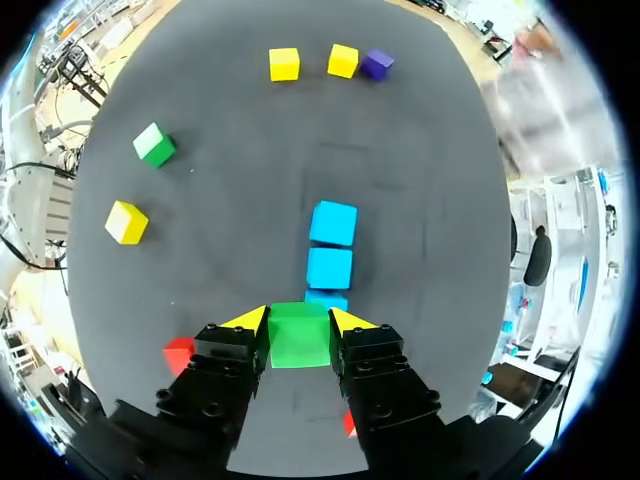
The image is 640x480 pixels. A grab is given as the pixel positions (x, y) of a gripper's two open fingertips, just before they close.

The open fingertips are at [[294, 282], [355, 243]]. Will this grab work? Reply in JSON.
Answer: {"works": false, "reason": "blocked"}

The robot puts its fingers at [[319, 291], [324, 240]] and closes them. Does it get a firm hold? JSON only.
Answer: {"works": false, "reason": "blocked"}

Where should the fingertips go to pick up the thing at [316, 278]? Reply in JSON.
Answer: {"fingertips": [[294, 262], [355, 269]]}

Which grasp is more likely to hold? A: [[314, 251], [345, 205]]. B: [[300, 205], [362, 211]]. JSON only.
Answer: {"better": "B", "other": "blocked"}

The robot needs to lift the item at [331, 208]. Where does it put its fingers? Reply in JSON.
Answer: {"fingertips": [[299, 219], [359, 232]]}

